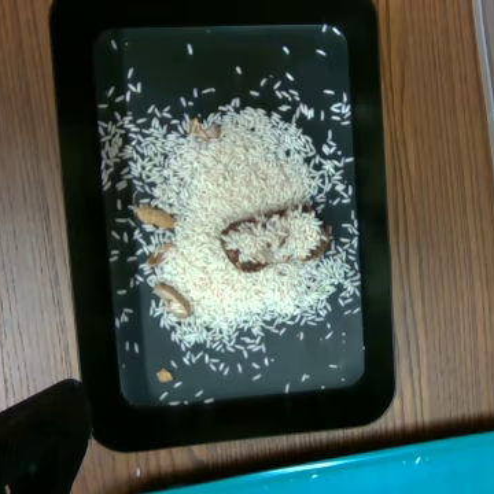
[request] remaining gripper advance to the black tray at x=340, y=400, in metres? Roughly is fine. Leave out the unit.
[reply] 0.16
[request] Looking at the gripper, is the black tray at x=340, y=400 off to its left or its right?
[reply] right
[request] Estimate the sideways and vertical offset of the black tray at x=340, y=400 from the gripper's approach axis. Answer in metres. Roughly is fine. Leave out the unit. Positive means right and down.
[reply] (0.03, 0.16)
